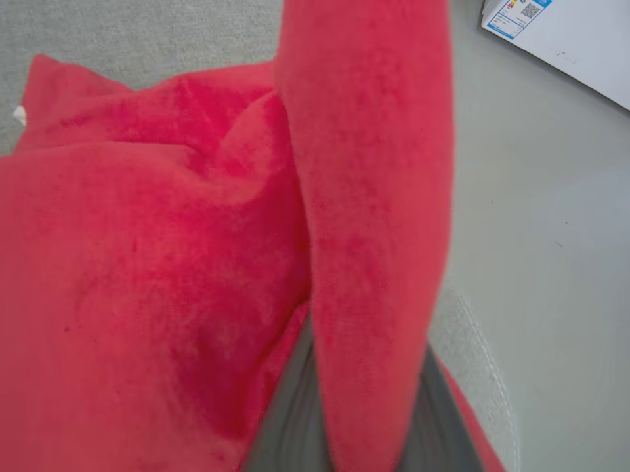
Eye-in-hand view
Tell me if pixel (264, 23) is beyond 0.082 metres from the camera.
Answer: yes
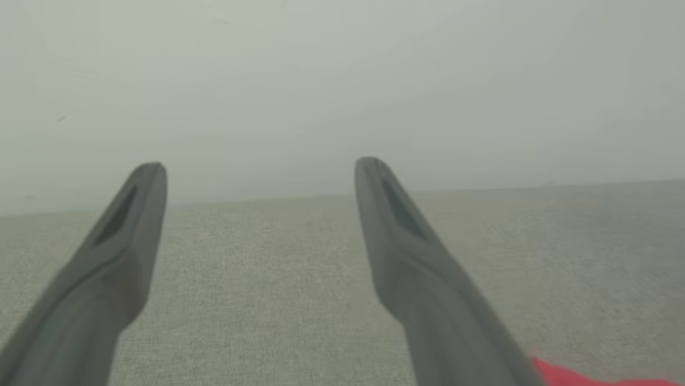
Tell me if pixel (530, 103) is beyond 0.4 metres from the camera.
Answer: yes
